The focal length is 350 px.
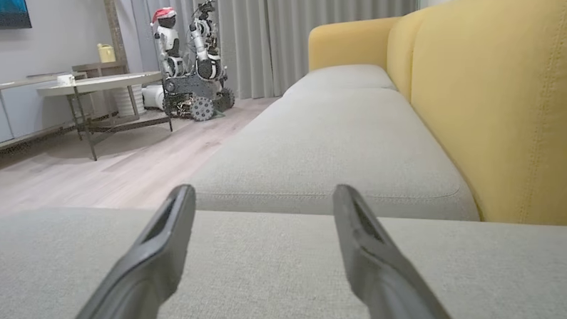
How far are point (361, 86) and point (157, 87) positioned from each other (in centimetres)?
241.3

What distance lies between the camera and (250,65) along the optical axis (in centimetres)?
377.9

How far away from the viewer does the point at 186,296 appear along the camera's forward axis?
0.31 meters

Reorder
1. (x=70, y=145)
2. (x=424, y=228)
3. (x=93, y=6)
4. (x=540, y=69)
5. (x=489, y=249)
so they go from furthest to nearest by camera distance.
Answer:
(x=93, y=6) → (x=70, y=145) → (x=540, y=69) → (x=424, y=228) → (x=489, y=249)

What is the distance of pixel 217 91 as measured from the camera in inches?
124.47

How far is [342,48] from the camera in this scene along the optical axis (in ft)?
8.98

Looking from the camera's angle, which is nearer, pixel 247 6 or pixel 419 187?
pixel 419 187

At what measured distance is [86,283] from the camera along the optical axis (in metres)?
0.34

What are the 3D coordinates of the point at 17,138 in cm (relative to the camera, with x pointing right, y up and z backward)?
(-169.0, 13.3, -211.3)

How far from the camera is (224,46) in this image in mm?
3769

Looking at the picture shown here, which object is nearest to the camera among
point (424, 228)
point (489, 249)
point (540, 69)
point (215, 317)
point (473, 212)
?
point (215, 317)

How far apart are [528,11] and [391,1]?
10.438 ft

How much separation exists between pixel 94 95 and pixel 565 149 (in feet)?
10.83

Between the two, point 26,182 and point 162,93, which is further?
point 162,93

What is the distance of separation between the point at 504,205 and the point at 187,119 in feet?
9.11

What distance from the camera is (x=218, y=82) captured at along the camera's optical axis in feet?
10.41

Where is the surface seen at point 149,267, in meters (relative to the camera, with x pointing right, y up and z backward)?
(-0.030, -0.024, -0.076)

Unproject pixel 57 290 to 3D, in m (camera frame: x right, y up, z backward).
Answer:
(-0.225, -0.131, -0.330)

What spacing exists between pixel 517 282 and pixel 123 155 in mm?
2184

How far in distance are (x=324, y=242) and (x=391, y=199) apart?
250 mm

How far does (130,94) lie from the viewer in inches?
125.63

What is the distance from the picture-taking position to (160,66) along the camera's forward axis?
3891 millimetres
